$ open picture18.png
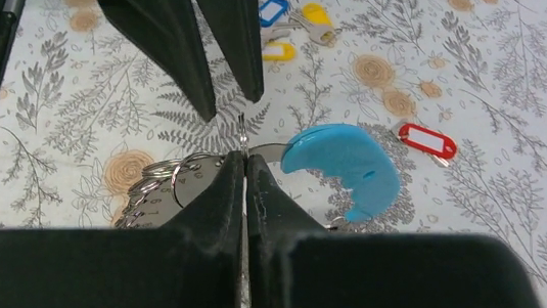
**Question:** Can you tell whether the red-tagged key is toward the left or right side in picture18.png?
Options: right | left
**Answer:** right

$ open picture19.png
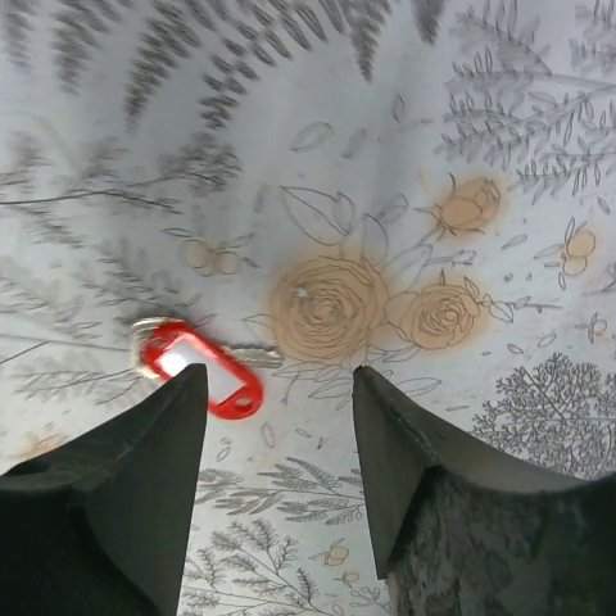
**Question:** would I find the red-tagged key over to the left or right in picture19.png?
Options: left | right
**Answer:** left

